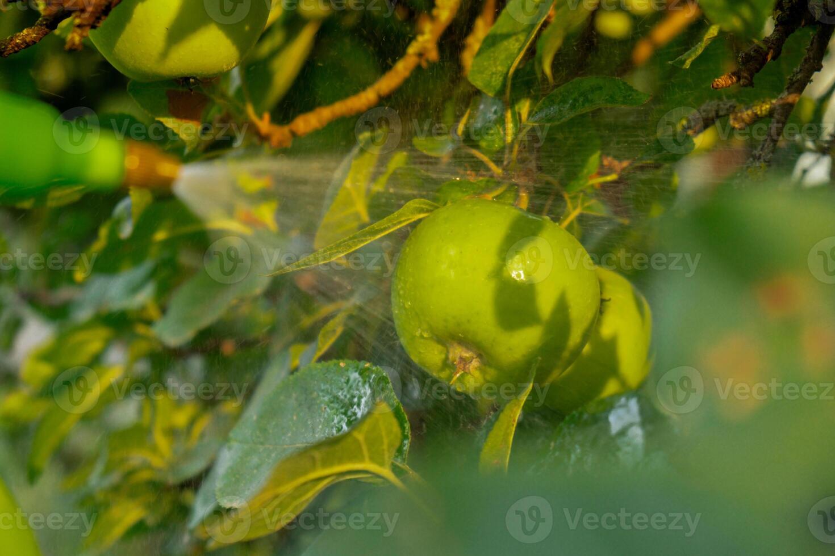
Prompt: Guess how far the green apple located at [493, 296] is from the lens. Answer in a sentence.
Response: The green apple located at [493, 296] is at a depth of 31.7 centimetres.

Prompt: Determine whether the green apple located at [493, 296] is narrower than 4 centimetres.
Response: No

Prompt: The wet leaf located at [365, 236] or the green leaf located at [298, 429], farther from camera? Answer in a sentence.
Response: Between the wet leaf located at [365, 236] and the green leaf located at [298, 429], the greater distance from the camera belongs to the green leaf.

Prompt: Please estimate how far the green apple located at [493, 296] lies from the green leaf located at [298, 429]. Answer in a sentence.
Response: Measured point to point, the green apple located at [493, 296] and the green leaf located at [298, 429] are 9.9 centimetres apart.

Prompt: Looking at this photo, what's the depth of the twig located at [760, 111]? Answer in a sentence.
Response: The camera is separated from the twig located at [760, 111] by 34.1 centimetres.

